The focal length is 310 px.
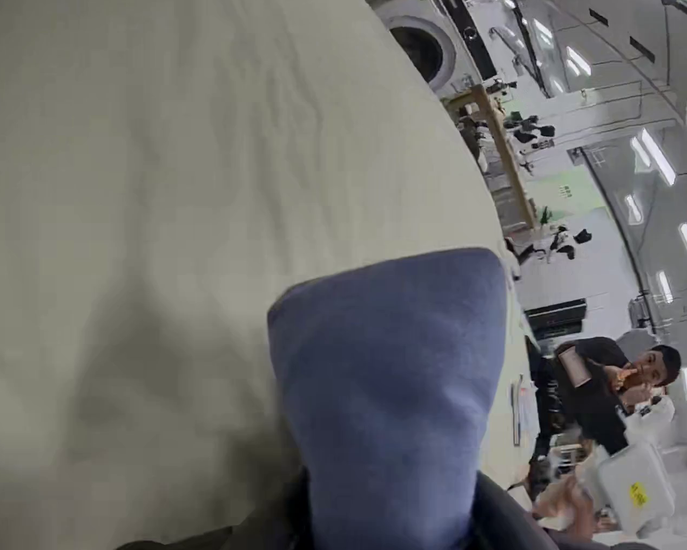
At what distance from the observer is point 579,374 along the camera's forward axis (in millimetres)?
1015

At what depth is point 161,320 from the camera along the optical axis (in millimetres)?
116

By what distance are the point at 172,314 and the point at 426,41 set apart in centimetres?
156.1

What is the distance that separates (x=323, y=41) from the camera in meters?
0.316

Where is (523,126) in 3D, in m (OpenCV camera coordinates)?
(2.619, -2.367, 3.824)

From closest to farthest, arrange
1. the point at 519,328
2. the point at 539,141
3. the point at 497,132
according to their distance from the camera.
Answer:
the point at 519,328 < the point at 497,132 < the point at 539,141

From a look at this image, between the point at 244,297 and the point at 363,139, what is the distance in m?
0.246

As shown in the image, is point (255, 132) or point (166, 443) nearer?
point (166, 443)

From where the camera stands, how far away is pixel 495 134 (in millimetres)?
1524

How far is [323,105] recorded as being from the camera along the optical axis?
27.1 cm

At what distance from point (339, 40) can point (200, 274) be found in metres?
0.405

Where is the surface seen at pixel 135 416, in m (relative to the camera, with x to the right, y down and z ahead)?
(-0.083, 0.051, 0.094)

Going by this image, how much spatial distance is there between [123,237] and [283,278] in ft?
0.302

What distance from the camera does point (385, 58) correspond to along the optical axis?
21.55 inches

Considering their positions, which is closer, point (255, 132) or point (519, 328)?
point (255, 132)

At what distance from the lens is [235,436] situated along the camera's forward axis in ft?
0.414

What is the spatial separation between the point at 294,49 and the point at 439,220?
0.329m

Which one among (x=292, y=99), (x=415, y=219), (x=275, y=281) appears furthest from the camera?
(x=415, y=219)

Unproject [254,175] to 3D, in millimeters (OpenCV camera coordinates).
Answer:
(-55, -61, 180)

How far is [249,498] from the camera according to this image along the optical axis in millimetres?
118

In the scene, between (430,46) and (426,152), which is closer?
(426,152)

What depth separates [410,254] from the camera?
33.6cm

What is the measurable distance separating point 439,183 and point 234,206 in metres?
0.466
